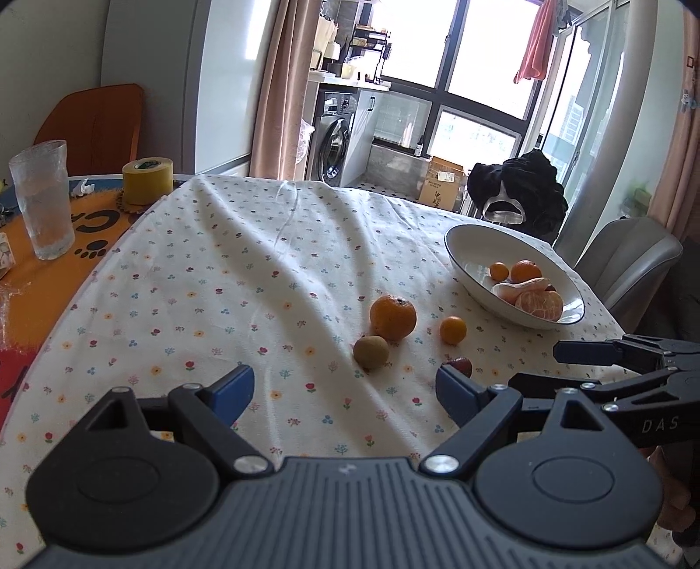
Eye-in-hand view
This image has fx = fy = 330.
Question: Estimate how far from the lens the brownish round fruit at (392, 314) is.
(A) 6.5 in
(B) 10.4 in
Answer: B

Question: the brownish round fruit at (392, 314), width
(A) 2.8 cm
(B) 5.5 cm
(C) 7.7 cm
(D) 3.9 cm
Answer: D

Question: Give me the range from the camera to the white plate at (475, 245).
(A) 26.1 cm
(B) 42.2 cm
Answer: B

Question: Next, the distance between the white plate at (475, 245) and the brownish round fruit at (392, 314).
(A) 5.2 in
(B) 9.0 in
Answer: B

